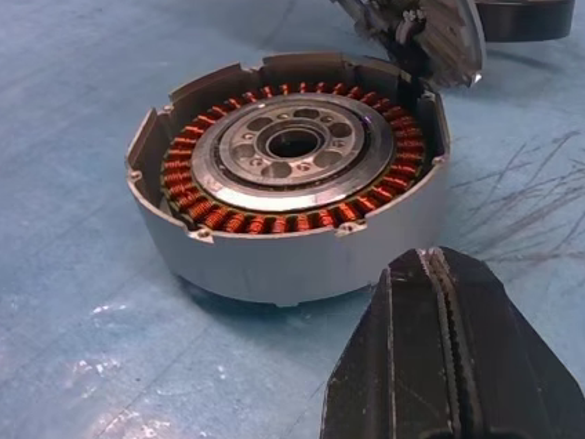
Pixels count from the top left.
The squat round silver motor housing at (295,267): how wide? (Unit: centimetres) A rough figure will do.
9
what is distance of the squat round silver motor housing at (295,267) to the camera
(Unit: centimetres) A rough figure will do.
13
